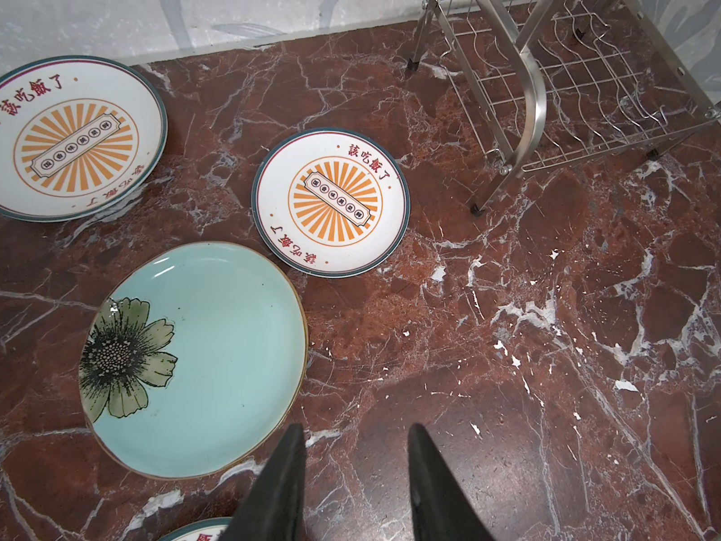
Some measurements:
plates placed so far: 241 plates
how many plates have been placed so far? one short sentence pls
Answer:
241 plates have been placed so far.
distance camera the spot at pixel (687, 354)
In cm, please.
Answer:
about 36 cm
Is the spot at pixel (109, 98) out past 20 cm from the camera? (Y/N)
Answer:
Y
How far is the spot at pixel (488, 424) from me, looking through this camera? In cm, please.
Answer:
about 32 cm
is the spot at pixel (500, 232) behind the pale green plate at (202, 361) depth-wise
(Y/N)
Answer:
Y
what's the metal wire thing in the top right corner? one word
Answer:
rack
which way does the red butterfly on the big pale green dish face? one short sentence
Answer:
It isn't a butterfly, the dish has a dark-centred flower on it.
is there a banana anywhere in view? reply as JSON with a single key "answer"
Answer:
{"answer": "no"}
